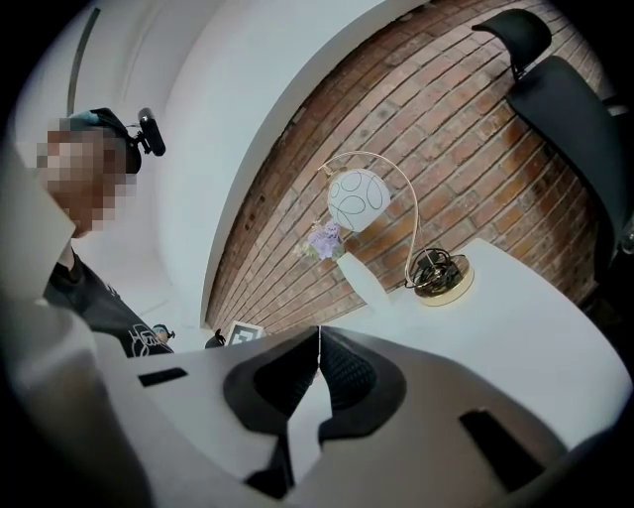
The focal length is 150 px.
| the spot at <347, 316> or the spot at <282, 344> in front | the spot at <282, 344> |
| larger camera distance the spot at <275, 192> or the spot at <435, 140> | the spot at <275, 192> |
| distance between the spot at <397, 123> and the spot at <282, 344> | 556 mm |
| real distance the spot at <275, 192> to the spot at <425, 226> | 568 mm |
| measured depth of the spot at <425, 226> | 387 mm |
